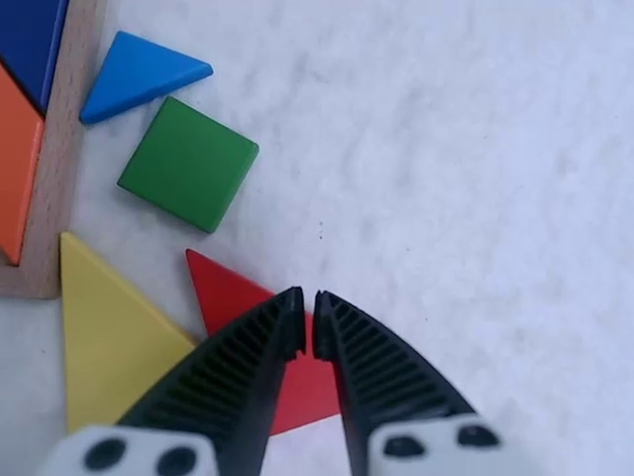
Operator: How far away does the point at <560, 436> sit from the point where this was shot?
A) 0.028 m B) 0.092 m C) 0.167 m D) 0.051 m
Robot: C
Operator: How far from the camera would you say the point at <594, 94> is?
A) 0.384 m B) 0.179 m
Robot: B
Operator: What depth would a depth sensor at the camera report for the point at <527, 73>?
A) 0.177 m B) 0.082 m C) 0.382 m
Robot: A
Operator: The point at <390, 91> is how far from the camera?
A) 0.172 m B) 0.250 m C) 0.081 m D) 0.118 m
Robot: A
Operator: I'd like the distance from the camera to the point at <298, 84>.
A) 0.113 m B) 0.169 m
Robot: B
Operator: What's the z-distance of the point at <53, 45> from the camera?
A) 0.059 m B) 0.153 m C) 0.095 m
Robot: B
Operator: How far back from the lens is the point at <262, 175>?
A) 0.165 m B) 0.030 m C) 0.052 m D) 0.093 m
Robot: A
